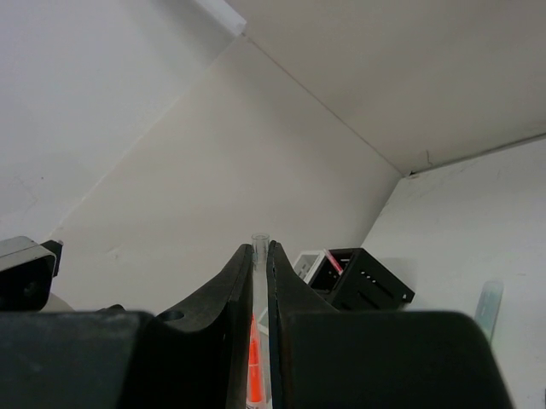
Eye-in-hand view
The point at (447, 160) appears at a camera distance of 78 cm.
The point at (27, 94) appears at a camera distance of 67 cm.
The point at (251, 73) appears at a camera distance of 83 cm.
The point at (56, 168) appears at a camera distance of 66 cm.
